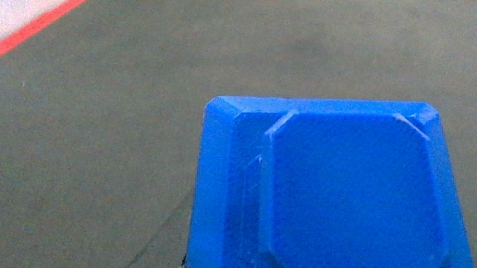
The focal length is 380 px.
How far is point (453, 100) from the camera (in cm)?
58.1
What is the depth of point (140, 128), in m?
0.48
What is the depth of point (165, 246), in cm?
6.8
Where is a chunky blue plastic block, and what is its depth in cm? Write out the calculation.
Location: (326, 211)
Endpoints: (194, 204), (458, 204)
Span in the image = 458 − 194 = 264 px
Actual span ≈ 4.6 cm
Depth = focal length × actual span ÷ span in the image = 380 × 4.6 ÷ 264 = 6.6 cm
